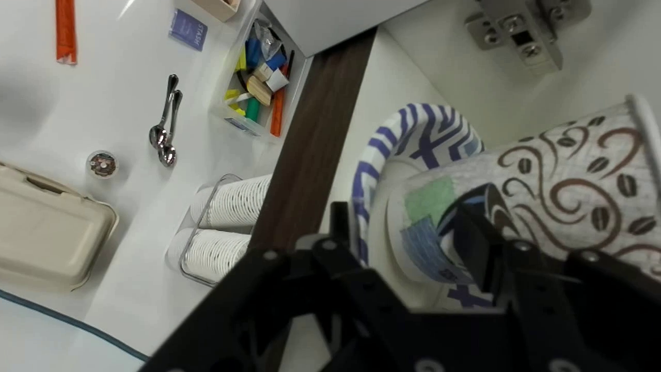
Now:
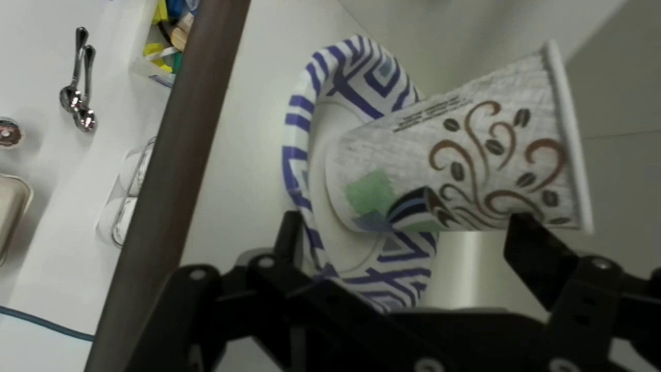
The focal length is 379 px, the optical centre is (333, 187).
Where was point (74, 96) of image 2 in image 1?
[161, 134]
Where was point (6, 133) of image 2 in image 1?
[104, 165]
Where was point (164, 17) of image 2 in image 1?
[243, 67]
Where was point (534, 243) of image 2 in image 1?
on the gripper
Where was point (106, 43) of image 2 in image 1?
[192, 88]
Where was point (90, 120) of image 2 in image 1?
[171, 156]
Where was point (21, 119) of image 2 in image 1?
[116, 153]
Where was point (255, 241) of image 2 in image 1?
hidden
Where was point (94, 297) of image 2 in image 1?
[156, 321]
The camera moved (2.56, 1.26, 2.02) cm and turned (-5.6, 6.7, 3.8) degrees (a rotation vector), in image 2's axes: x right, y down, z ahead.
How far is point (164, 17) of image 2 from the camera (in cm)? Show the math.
Same point in image 1: (243, 67)
Lens distortion: small
Corrected for the turn = (243, 67) rotated by (5.6, -6.7, -3.8) degrees = (180, 28)
Parallax in x = 180 - 164 = 16 px
Pixels from centre = 180 - 333 = -153 px
Depth = (focal length × move right - pixels from centre × move ahead) / parallax = (379 × 2.56 - (-153) × 2.02) / 16 = (970.24 - (-309.06)) / 16 = 1279.3 / 16 = 80.0 cm
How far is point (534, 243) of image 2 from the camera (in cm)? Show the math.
Same point in image 1: it moves with the camera, so can't triangulate
Depth by eye ≈ 13.8 cm
